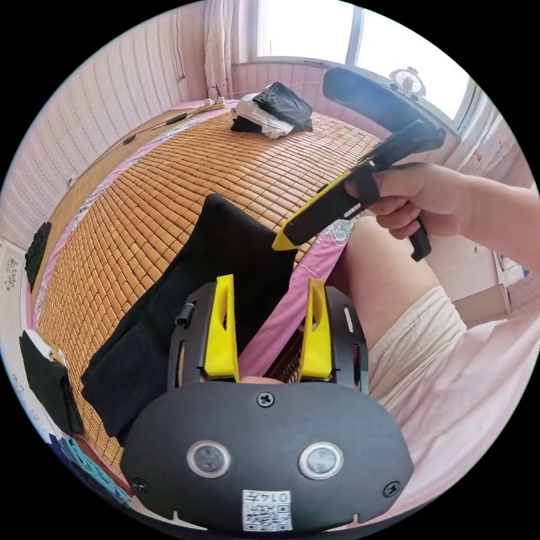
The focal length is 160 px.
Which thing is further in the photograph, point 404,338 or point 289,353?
point 289,353

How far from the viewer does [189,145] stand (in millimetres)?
477

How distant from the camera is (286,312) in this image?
0.28 m

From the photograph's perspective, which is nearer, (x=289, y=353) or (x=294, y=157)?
(x=289, y=353)

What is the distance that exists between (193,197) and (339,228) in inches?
15.02

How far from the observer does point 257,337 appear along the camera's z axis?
0.26m

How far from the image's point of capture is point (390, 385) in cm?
15.5

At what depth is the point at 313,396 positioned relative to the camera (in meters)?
0.05

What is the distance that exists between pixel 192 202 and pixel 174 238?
0.364ft

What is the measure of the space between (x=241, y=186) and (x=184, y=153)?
35.7cm

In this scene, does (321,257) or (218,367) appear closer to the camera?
(218,367)

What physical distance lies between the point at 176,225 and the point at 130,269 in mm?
160

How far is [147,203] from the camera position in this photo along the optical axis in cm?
36.5

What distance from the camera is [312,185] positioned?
0.38 m

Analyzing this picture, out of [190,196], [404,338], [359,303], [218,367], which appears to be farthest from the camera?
[190,196]

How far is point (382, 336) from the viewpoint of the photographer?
0.701 ft

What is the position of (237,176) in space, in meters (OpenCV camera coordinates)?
(-0.096, -0.276, 0.386)

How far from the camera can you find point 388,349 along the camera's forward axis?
0.612ft

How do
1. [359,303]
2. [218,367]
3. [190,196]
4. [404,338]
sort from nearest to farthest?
[218,367] → [404,338] → [359,303] → [190,196]

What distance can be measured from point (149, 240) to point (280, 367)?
0.44 m

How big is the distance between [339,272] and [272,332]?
0.22 m

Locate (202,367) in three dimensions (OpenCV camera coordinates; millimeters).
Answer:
(-31, 41, 61)

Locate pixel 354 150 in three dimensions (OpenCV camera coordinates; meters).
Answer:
(0.343, -0.518, 0.481)
